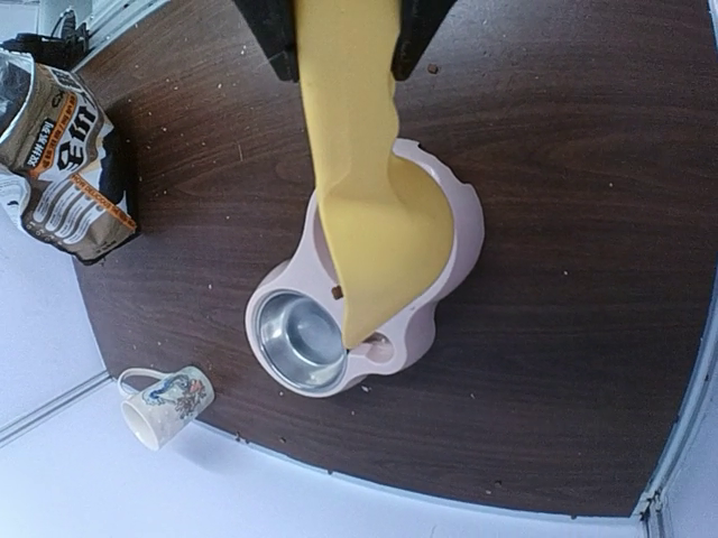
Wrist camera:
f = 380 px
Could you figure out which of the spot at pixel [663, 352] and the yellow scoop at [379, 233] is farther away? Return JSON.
{"value": "spot at pixel [663, 352]"}
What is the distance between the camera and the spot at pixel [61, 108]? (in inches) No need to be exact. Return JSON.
{"value_in": 12}
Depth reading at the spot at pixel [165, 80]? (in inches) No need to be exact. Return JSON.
{"value_in": 17}
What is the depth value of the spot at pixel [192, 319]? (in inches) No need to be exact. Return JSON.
{"value_in": 22}
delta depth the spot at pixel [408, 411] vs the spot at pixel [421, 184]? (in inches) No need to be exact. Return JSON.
{"value_in": 11}
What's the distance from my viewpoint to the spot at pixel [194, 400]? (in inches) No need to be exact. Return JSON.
{"value_in": 21}
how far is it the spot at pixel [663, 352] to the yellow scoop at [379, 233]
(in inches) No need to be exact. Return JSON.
{"value_in": 13}
